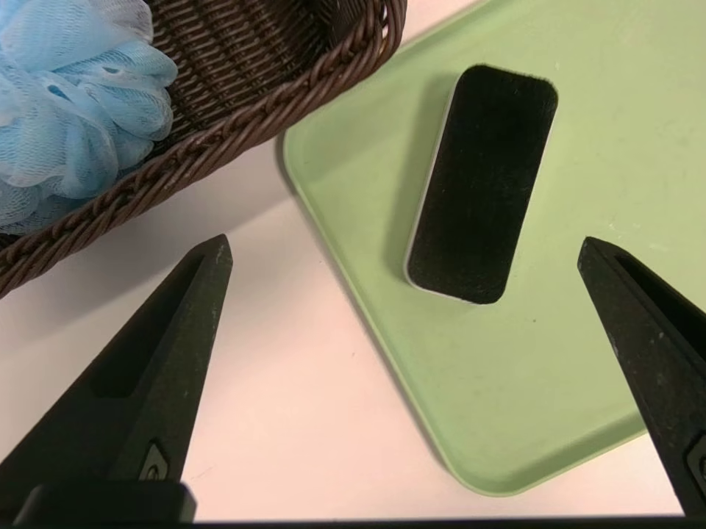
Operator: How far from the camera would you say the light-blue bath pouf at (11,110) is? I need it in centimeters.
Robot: It's roughly 19.3 centimeters from the lens.
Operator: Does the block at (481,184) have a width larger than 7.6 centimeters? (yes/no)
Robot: no
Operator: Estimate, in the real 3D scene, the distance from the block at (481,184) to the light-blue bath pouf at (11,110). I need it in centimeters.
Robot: Approximately 21.9 centimeters.
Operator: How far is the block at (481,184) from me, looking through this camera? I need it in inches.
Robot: Around 10.2 inches.
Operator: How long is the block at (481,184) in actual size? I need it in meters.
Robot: Probably 0.126 meters.
